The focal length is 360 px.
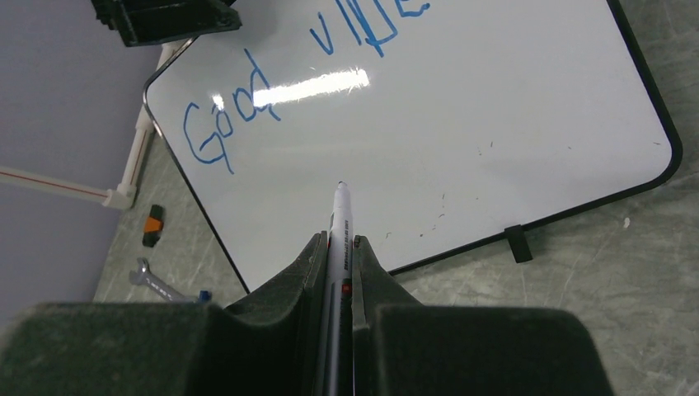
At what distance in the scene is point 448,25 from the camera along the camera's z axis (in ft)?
0.876

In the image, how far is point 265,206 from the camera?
37.9cm

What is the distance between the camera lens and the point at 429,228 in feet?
1.032

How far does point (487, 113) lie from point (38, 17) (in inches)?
31.79

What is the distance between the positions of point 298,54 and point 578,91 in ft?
0.736

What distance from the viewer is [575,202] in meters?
0.266

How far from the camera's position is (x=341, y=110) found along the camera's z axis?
1.040 ft

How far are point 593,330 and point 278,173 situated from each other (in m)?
0.302

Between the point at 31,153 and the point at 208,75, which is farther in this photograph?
the point at 31,153

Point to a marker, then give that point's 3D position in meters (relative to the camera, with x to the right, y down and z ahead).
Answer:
[340,216], at (-0.007, 0.009, 0.154)

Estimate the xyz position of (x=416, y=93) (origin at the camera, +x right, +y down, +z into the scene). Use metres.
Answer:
(0.049, -0.083, 0.289)

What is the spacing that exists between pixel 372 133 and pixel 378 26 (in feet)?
0.279

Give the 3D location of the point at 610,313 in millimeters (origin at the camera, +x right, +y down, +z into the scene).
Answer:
(191, 87, 265)

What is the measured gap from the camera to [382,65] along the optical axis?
0.293 m

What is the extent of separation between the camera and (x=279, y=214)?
1.230 ft

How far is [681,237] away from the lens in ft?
0.834

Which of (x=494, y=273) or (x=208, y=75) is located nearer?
(x=494, y=273)

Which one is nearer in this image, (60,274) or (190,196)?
(190,196)
